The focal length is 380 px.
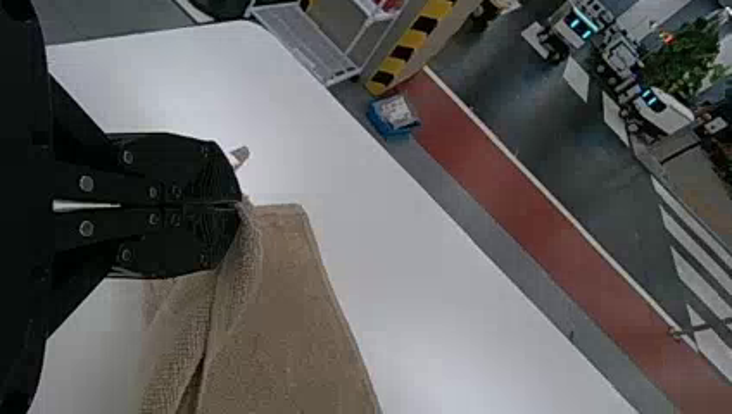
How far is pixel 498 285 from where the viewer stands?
53.1 cm

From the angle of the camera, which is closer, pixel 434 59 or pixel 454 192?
pixel 454 192

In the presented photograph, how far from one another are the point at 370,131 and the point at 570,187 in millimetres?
2234

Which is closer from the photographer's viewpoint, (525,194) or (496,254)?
(496,254)

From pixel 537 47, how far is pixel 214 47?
21.452 feet

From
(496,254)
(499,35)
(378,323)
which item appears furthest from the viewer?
(499,35)

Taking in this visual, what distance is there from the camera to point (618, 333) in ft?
7.934

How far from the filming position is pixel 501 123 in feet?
10.601

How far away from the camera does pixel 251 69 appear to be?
1.595ft

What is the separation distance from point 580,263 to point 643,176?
3.359 m

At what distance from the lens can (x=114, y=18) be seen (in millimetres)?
1547

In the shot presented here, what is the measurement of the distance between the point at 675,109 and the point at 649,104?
37.0 cm

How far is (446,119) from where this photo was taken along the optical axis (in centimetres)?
266.1

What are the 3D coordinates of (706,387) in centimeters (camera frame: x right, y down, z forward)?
(246.4, 131.7, 268.7)

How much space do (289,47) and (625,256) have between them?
3.170m

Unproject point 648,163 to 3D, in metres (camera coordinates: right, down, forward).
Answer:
(4.278, -0.645, 5.615)

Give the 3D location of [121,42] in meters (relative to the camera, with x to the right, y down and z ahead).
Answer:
(-0.261, -0.175, 0.395)

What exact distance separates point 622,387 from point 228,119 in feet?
8.582

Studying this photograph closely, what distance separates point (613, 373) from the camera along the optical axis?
7.055 ft

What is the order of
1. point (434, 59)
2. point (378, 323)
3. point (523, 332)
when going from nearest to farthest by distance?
1. point (378, 323)
2. point (523, 332)
3. point (434, 59)

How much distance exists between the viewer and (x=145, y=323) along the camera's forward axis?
0.886ft

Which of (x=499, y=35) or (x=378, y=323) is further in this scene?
(x=499, y=35)

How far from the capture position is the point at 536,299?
2.117m
